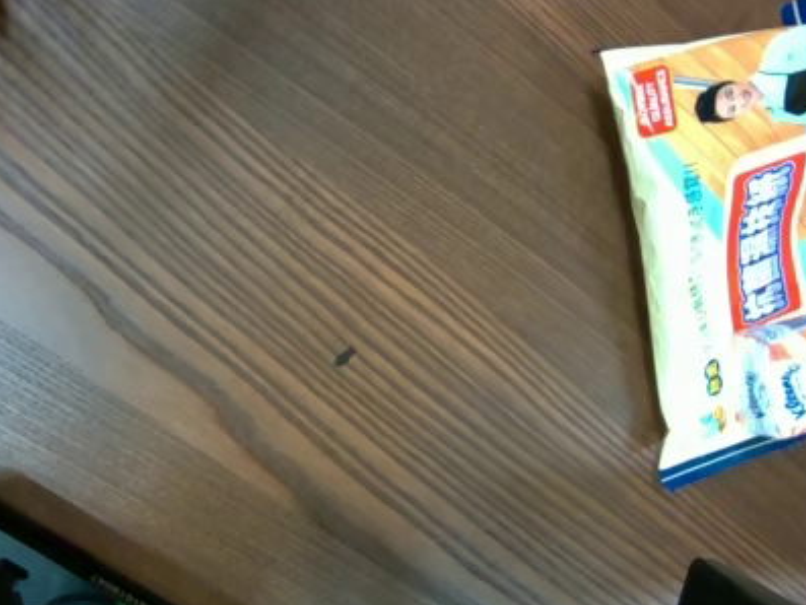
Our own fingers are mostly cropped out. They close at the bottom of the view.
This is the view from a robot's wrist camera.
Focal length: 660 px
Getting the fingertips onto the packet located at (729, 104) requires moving 166 millimeters to the right, 48 millimeters up and 237 millimeters forward.
